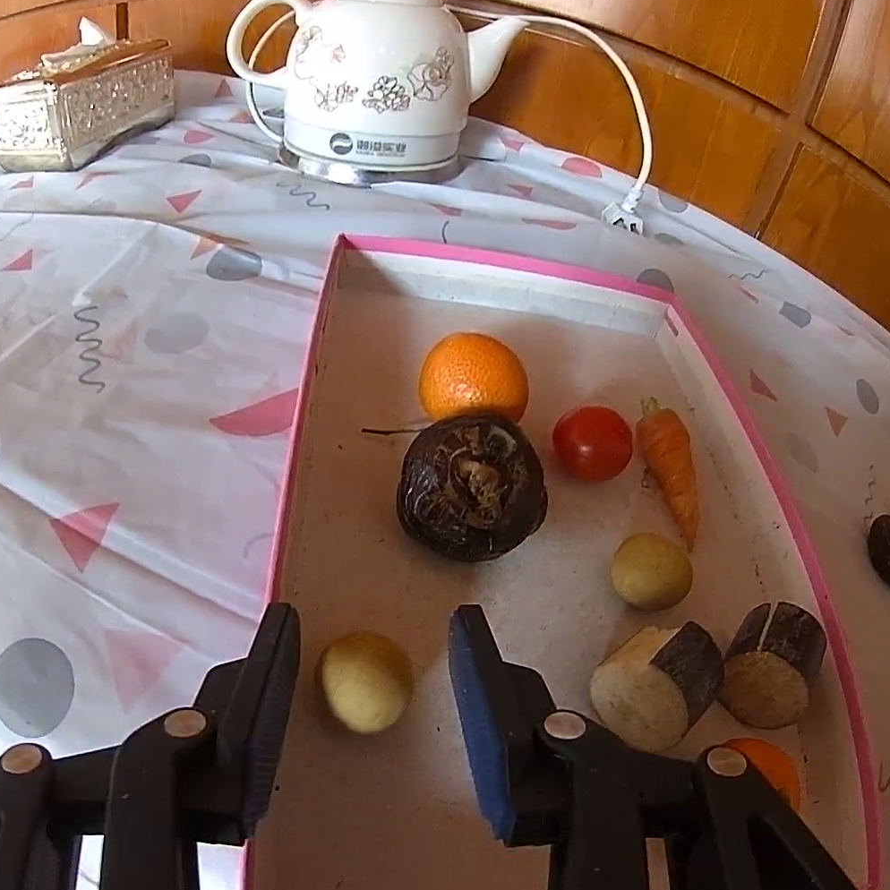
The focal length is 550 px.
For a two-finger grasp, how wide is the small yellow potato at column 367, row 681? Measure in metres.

0.022 metres

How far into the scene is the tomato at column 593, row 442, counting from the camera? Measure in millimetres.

183 millimetres

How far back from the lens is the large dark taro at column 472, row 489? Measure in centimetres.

15.4 centimetres

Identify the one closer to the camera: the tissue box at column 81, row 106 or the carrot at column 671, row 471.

the carrot

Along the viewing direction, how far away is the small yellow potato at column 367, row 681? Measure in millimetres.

118 millimetres

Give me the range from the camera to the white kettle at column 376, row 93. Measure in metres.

0.313 metres

